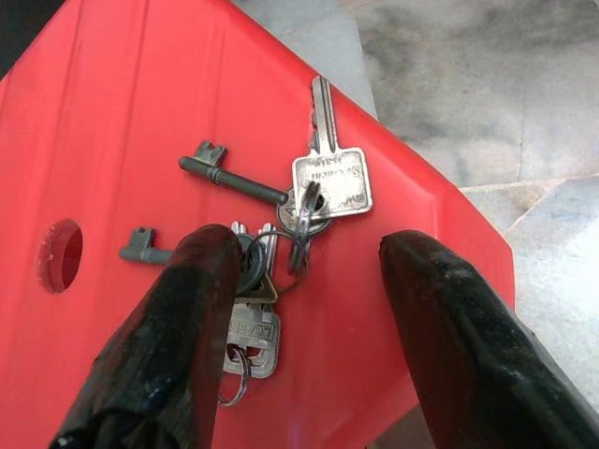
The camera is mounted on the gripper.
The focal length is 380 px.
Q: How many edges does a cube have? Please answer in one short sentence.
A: A cube has twelve edges.
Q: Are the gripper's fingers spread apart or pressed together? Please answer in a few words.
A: Spread apart.
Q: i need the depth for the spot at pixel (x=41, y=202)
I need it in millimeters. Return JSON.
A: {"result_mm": 190}
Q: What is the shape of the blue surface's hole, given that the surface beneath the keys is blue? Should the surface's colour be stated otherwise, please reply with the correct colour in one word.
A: Red.
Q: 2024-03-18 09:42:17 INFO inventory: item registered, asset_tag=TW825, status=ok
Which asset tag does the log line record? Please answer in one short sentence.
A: The log line records the asset tag TW825.
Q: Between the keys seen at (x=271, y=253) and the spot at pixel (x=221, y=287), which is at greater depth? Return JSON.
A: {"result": "keys seen at (x=271, y=253)"}
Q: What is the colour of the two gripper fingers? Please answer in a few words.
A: Black.
